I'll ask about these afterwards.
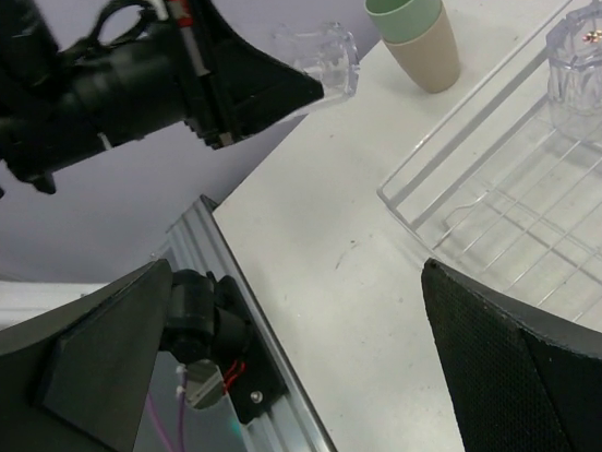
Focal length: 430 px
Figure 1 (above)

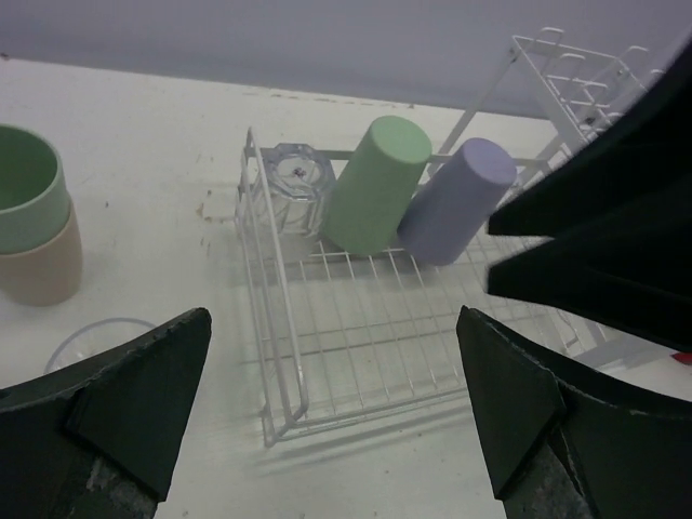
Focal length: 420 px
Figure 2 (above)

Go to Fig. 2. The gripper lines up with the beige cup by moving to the left.
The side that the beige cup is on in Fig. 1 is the right.
